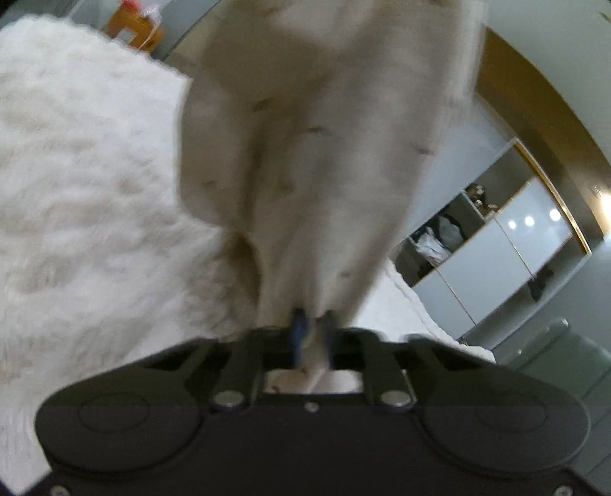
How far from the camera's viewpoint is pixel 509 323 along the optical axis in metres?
1.866

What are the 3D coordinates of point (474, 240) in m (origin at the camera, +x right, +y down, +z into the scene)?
(1.226, -0.121, 1.894)

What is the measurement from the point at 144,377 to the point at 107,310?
15.6 cm

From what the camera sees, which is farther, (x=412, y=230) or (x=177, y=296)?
(x=412, y=230)

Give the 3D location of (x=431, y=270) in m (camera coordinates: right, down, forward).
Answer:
(0.909, 0.107, 2.029)

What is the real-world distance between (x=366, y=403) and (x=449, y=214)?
7.864 ft

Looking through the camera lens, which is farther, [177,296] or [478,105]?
[478,105]

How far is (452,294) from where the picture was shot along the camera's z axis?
6.405ft

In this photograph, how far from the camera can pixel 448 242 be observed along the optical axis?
6.792 feet

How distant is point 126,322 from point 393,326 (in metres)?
0.696

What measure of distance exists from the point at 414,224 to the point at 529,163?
3.726 feet

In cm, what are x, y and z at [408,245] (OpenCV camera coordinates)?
(75.4, -8.4, 215.0)

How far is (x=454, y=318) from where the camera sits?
194.4 centimetres

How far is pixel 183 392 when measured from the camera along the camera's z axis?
55mm

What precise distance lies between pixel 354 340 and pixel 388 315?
72.5 centimetres

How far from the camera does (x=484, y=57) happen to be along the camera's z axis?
1.542 metres

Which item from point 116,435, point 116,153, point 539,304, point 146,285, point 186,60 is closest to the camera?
point 116,435

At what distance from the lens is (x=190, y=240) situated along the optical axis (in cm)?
31.0

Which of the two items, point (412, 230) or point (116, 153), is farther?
point (412, 230)

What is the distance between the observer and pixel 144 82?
0.506 meters

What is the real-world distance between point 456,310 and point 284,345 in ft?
7.179

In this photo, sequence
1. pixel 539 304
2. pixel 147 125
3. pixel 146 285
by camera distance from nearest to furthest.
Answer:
1. pixel 146 285
2. pixel 147 125
3. pixel 539 304

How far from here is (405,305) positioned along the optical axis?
110.6cm
